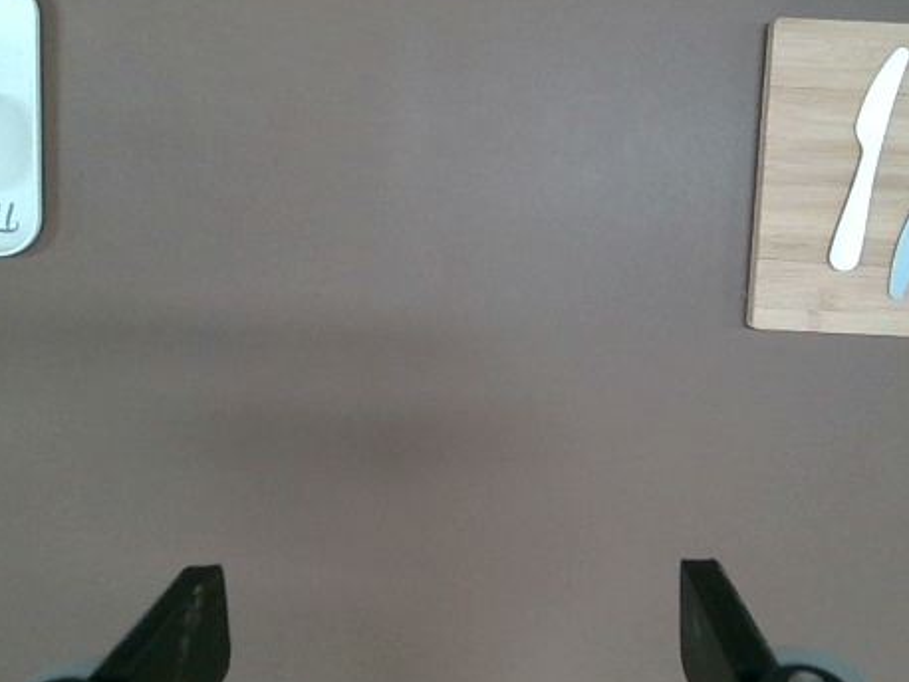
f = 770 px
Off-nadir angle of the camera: 10 deg
